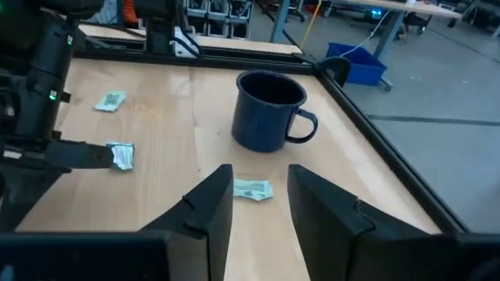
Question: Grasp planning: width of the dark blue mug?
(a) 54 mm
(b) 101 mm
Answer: b

